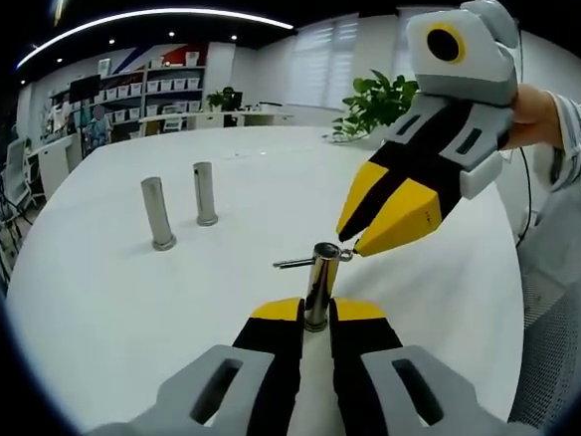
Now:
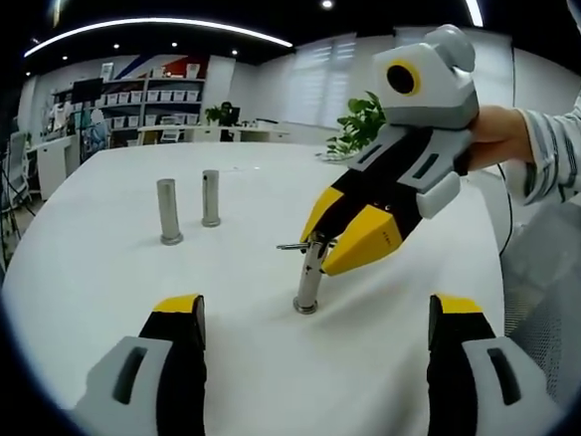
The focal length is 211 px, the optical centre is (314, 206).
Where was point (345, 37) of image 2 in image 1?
[347, 17]
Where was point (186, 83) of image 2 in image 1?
[186, 71]
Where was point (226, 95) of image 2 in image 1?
[227, 80]
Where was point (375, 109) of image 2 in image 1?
[382, 89]
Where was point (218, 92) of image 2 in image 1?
[219, 77]
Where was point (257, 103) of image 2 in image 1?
[259, 86]
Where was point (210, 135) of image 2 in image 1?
[213, 121]
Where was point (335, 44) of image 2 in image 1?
[337, 24]
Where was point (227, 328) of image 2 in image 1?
hidden
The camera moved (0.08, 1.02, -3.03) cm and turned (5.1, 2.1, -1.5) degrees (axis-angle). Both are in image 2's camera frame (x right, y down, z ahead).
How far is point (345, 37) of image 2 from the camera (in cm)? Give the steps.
Same point in image 1: (347, 17)
Lens distortion: too large to triangulate
Depth ~ 273.8 cm
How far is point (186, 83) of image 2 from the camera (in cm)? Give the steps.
Same point in image 1: (186, 71)
Lens distortion: too large to triangulate
Depth ~ 350.1 cm
